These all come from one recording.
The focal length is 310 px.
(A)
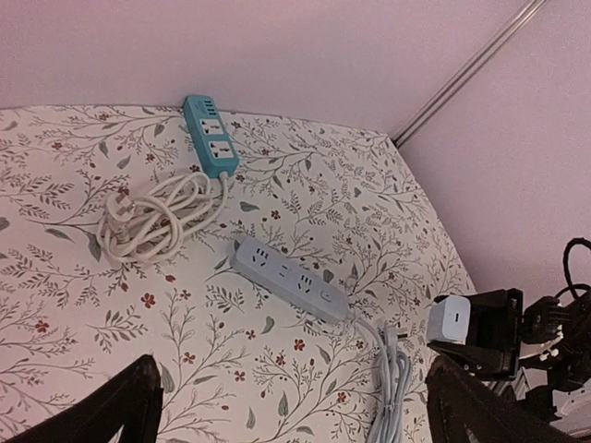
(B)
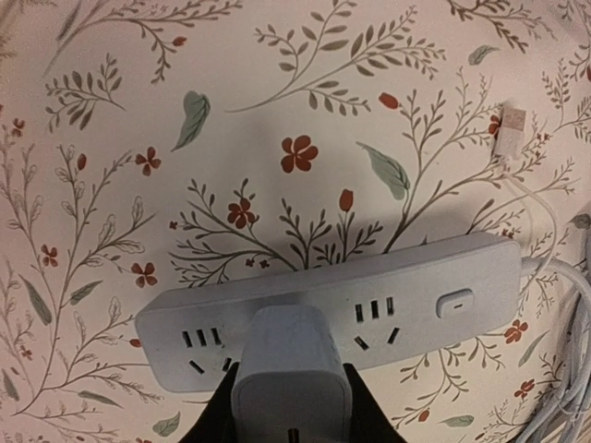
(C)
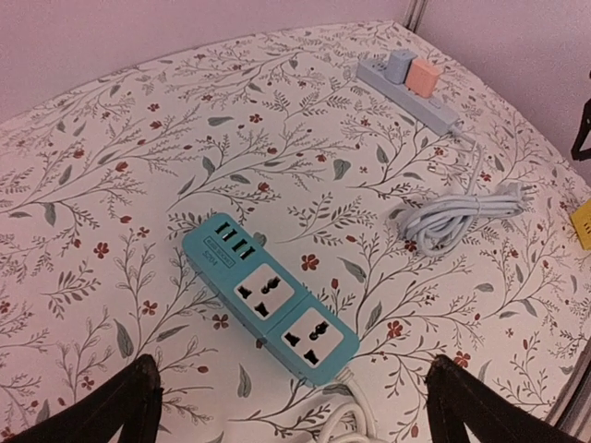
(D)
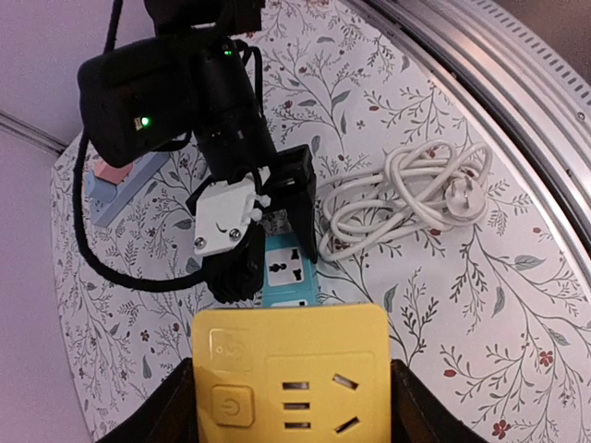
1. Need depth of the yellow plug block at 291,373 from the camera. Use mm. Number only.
81
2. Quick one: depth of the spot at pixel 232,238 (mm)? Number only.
185
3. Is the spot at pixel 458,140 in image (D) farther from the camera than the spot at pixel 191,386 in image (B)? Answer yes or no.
Yes.
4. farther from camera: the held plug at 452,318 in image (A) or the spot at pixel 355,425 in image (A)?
spot at pixel 355,425 in image (A)
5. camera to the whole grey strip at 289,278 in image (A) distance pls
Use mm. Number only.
406
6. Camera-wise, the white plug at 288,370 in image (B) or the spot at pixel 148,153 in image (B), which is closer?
white plug at 288,370 in image (B)
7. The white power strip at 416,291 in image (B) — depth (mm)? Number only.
116
